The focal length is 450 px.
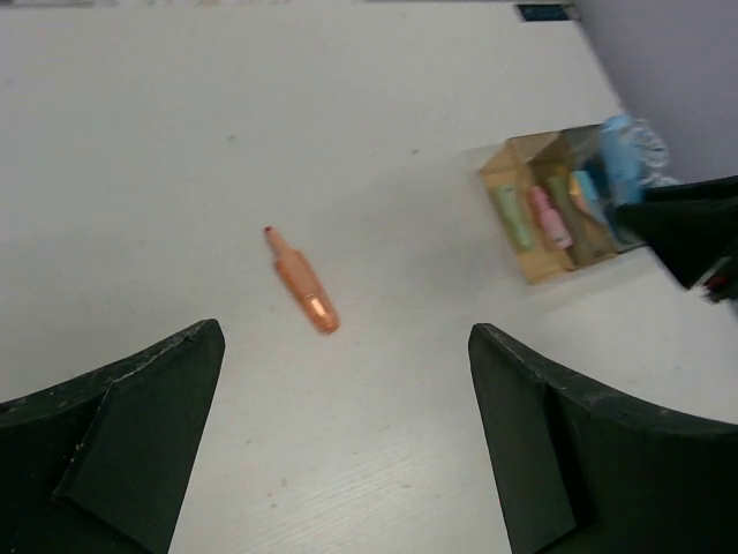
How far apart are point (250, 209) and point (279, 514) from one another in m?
0.274

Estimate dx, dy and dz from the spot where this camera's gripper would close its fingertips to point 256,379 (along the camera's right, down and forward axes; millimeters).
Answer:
(-86, 69, 247)

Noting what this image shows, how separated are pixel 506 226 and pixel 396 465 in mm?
299

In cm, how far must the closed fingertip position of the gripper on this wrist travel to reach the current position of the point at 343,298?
29.6

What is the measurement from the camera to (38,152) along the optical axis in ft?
1.286

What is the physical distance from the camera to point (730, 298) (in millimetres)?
301

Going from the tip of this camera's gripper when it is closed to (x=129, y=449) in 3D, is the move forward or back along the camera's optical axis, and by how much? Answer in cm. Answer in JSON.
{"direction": "back", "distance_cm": 5.7}

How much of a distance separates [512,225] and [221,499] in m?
0.414

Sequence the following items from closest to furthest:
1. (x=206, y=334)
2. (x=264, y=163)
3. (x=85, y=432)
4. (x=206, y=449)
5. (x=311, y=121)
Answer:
1. (x=85, y=432)
2. (x=206, y=334)
3. (x=206, y=449)
4. (x=264, y=163)
5. (x=311, y=121)

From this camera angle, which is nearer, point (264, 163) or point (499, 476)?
point (499, 476)

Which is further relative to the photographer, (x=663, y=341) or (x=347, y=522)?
(x=663, y=341)

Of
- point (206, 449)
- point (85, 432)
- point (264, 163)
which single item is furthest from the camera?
point (264, 163)

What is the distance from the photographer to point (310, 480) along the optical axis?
0.386 metres

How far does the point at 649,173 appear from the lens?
55.0cm

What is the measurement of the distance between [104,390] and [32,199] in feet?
1.250

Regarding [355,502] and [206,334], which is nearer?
[206,334]

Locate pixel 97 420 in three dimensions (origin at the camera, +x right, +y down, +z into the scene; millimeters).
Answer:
(-48, 25, 82)

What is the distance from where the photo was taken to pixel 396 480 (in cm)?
41.0

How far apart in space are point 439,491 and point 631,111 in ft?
2.198

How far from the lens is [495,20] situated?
648mm

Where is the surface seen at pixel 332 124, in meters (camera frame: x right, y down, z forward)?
(-0.031, -0.174, 0.501)

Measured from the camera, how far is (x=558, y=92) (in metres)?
0.646

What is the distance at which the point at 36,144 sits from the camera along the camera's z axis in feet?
1.290

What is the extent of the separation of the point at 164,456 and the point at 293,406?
300mm

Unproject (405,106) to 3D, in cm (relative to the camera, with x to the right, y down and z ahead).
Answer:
(5.4, -21.0, 54.4)

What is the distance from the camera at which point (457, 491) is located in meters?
0.425

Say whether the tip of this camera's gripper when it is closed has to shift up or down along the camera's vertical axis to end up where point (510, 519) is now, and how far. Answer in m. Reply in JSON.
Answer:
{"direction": "down", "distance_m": 0.042}
